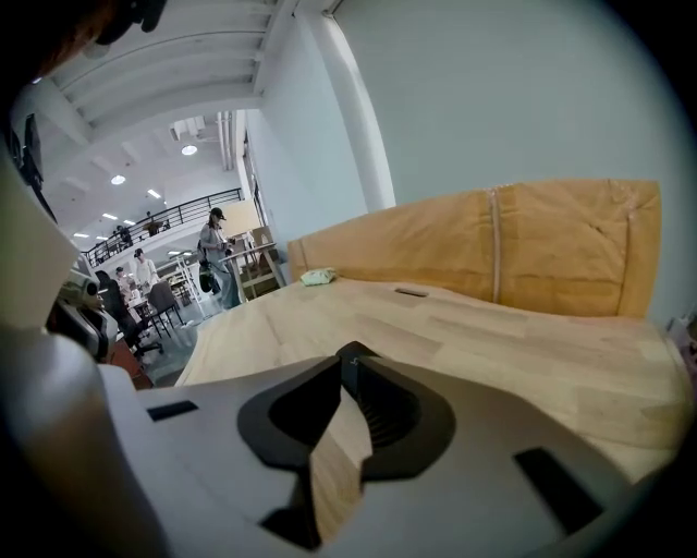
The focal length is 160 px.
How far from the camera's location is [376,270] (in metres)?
0.646

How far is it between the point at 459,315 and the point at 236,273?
171.7 cm

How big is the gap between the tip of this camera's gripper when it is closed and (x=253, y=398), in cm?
6.2

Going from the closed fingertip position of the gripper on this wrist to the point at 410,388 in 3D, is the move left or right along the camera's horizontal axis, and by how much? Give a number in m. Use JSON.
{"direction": "right", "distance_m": 0.035}

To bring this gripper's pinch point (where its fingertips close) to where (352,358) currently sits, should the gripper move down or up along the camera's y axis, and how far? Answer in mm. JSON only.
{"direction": "down", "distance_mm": 63}

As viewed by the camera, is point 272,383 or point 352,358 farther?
point 352,358

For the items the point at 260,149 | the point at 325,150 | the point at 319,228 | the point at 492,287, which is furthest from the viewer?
the point at 260,149

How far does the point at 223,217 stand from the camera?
2.599 m

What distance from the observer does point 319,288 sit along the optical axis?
28.86 inches

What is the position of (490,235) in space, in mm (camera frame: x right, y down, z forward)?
(321, -91, 296)

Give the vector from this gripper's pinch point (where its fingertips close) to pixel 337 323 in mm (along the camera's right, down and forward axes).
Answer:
(-23, 72, 319)

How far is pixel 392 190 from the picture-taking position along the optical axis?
0.673 m

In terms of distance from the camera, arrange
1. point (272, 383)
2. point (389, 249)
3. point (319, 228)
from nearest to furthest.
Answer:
point (272, 383), point (389, 249), point (319, 228)

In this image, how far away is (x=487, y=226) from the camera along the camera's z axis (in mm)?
295

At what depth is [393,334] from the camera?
327 mm

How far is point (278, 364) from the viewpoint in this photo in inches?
12.18

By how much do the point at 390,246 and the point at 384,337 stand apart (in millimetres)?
326

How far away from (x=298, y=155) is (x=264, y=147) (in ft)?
3.547

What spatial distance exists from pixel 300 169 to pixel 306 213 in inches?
12.24

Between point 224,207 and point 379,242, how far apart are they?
3420mm

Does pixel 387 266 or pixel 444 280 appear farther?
pixel 387 266

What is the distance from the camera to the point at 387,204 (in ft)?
2.192

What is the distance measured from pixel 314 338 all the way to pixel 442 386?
357 mm

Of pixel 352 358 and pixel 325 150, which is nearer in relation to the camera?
pixel 352 358

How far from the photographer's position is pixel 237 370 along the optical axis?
30.5cm

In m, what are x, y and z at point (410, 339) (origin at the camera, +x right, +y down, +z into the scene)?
(0.121, 0.124, 0.298)

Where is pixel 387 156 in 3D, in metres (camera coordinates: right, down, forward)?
(0.171, -0.528, 0.616)
